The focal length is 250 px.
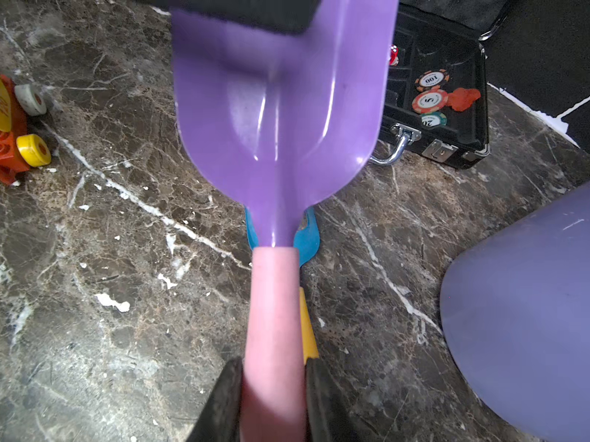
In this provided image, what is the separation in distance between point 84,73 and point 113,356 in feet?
0.990

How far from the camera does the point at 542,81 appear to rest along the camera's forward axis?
16.66 inches

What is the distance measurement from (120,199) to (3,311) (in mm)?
119

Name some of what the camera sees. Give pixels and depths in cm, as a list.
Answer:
- purple spade (276, 114): 9.2 cm

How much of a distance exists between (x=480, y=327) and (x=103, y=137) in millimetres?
385

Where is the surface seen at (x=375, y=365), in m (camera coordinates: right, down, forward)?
(0.069, 0.118, 0.222)

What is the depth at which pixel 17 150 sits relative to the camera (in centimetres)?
19.9

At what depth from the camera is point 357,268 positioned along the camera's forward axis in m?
0.254

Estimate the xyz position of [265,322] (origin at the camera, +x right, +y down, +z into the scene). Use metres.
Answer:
(-0.010, 0.031, 0.079)

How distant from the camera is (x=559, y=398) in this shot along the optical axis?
15.9 cm

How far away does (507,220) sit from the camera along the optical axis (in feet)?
1.060

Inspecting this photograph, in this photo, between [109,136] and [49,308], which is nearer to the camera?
[49,308]

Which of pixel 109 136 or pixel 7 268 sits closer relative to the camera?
pixel 7 268

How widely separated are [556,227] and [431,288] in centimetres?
11.4

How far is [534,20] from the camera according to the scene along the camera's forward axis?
391 millimetres

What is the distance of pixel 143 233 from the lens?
22.1 centimetres

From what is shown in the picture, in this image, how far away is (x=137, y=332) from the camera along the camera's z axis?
0.621 ft

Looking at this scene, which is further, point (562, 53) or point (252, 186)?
point (562, 53)
